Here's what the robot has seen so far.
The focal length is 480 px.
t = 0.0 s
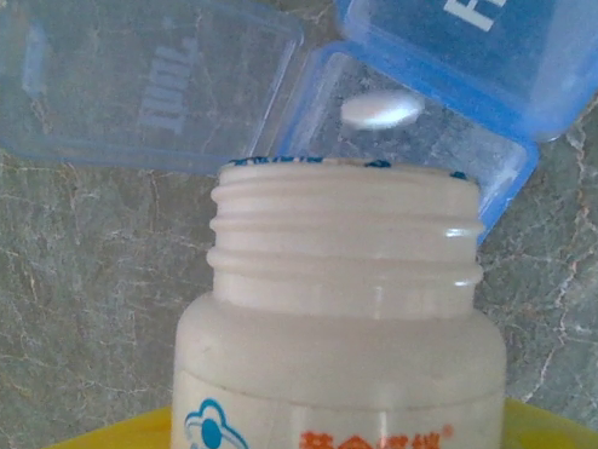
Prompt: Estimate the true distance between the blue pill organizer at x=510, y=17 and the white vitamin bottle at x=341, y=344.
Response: The blue pill organizer at x=510, y=17 and the white vitamin bottle at x=341, y=344 sit about 0.050 m from each other.

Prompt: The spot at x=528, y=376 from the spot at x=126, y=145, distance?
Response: From the spot at x=528, y=376 to the spot at x=126, y=145 it is 0.105 m.

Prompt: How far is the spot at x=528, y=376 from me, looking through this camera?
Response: From the lens, the spot at x=528, y=376 is about 0.114 m away.

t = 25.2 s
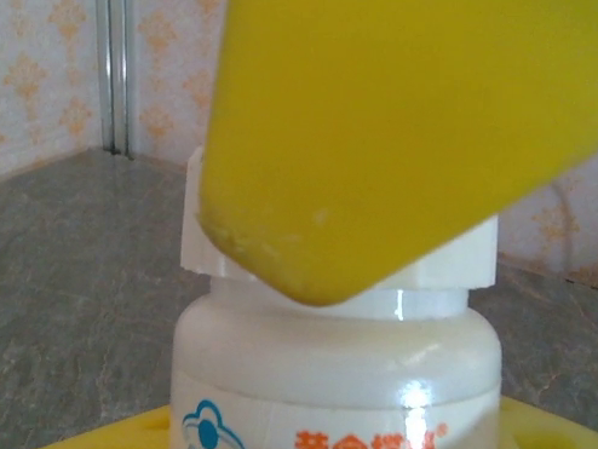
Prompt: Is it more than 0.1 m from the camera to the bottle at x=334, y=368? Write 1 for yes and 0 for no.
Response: 0

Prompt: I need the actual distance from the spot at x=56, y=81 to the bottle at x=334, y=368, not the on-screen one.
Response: The distance of the spot at x=56, y=81 from the bottle at x=334, y=368 is about 0.664 m.

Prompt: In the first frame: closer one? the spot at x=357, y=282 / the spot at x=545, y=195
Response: The nearer to the camera, of the spot at x=357, y=282 and the spot at x=545, y=195, is the spot at x=357, y=282.

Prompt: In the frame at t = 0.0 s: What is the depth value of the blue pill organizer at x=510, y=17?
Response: The camera is separated from the blue pill organizer at x=510, y=17 by 0.064 m.

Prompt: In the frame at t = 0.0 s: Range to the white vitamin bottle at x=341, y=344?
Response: The z-distance from the camera to the white vitamin bottle at x=341, y=344 is 0.058 m.

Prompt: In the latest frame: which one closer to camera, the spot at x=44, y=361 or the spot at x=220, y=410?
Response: Measured from the camera, the closer of the spot at x=44, y=361 and the spot at x=220, y=410 is the spot at x=220, y=410.

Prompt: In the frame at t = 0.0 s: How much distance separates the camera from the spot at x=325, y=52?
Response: By my estimate, the spot at x=325, y=52 is 0.076 m from the camera.

